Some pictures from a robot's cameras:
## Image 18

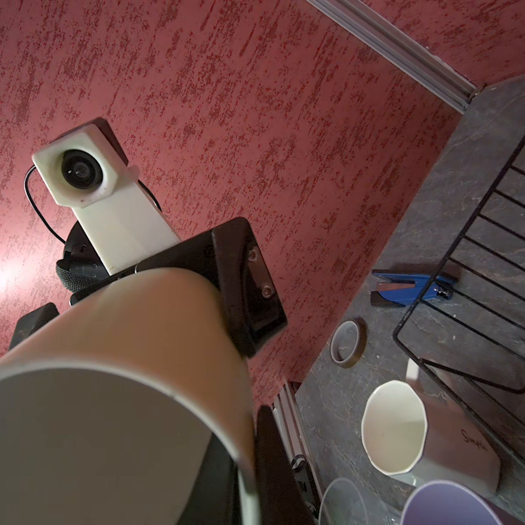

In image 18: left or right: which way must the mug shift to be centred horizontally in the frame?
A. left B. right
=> A
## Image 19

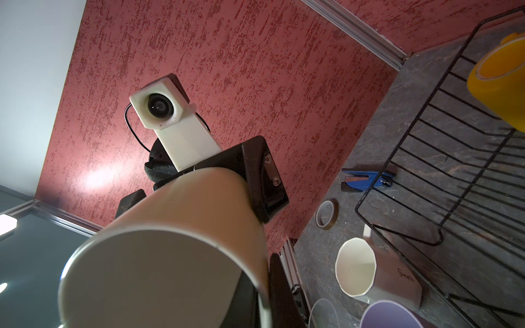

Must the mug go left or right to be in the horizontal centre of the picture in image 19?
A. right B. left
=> B
